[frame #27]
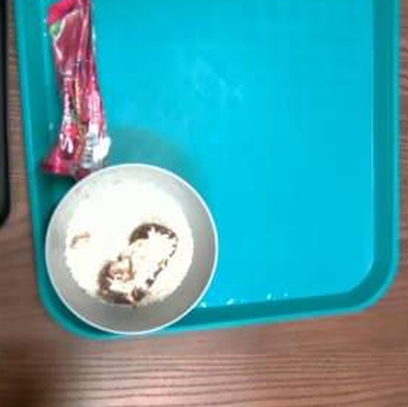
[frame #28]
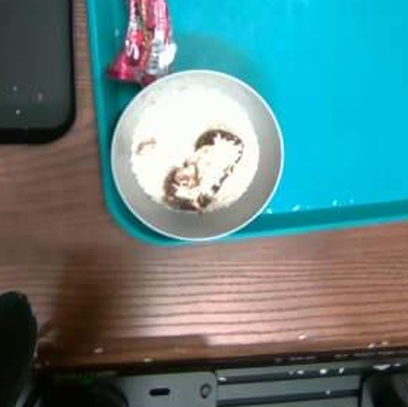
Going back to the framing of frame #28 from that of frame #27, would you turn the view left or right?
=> Left
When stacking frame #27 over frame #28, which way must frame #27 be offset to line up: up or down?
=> Up
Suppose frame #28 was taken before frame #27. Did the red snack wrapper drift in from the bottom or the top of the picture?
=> The top
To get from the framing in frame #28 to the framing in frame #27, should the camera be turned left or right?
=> Right
